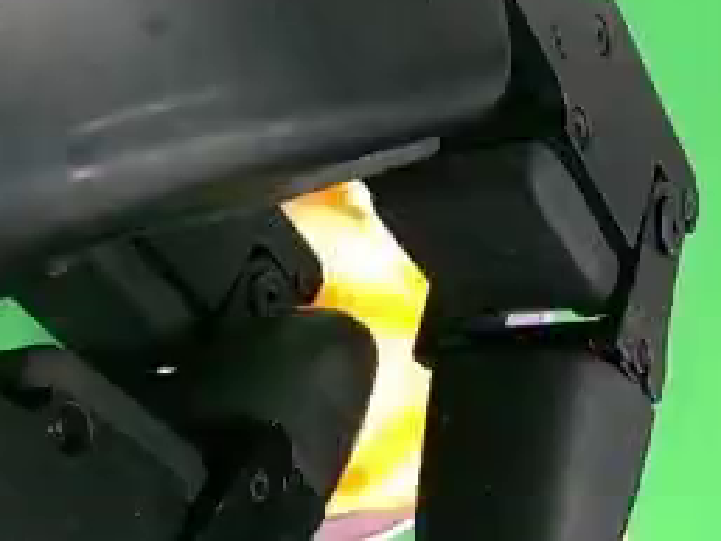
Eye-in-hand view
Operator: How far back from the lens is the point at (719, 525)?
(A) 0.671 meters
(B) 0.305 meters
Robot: (A)
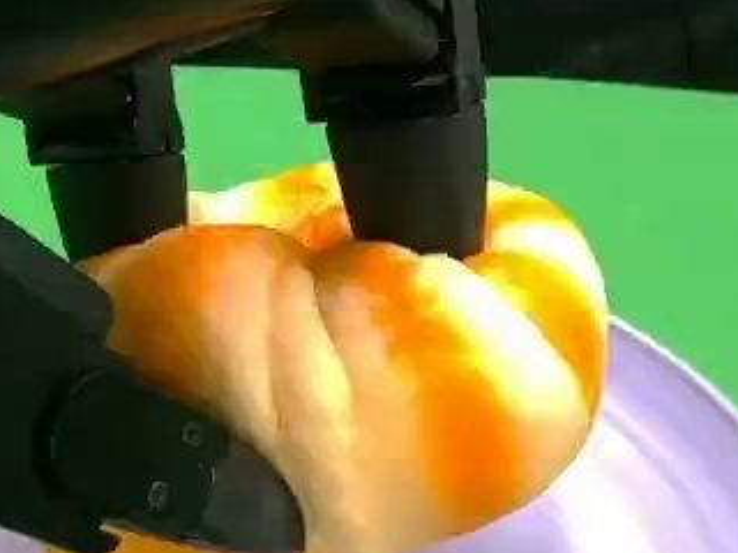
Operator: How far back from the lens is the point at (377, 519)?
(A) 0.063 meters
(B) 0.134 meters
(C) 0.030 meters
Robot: (B)
